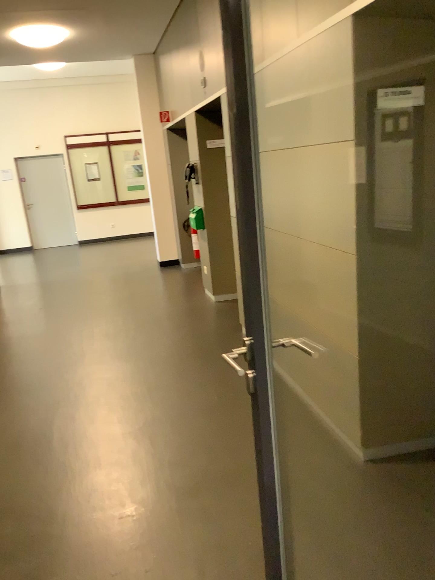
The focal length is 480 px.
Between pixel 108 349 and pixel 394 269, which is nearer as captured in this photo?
pixel 394 269

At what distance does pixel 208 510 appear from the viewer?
2240 millimetres

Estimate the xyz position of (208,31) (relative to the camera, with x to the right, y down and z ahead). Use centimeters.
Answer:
(-7, -218, 417)

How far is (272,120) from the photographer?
285cm

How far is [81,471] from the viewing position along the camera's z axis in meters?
2.61

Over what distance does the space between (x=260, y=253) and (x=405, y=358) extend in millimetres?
1464

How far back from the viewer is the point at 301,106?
8.14ft

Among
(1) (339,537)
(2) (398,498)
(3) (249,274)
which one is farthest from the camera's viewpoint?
(2) (398,498)

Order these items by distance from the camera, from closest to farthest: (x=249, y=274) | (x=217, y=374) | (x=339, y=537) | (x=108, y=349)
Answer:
(x=249, y=274)
(x=339, y=537)
(x=217, y=374)
(x=108, y=349)

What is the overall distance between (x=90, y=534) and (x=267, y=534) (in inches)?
40.7

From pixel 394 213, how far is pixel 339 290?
50 centimetres

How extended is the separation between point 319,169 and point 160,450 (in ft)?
5.80

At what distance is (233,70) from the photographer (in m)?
1.14

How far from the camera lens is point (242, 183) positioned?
1.23m

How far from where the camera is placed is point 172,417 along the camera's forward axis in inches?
122

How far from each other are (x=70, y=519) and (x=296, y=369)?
64.4 inches

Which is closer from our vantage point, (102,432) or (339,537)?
(339,537)

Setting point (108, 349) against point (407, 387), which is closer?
point (407, 387)

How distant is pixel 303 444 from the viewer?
2.68 meters

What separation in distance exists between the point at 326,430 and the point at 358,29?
6.72ft

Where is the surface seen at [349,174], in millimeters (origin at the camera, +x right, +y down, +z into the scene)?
(600, -494, 2178)

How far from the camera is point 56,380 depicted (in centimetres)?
380

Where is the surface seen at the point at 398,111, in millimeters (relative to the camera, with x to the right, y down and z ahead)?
(801, -758, 2113)
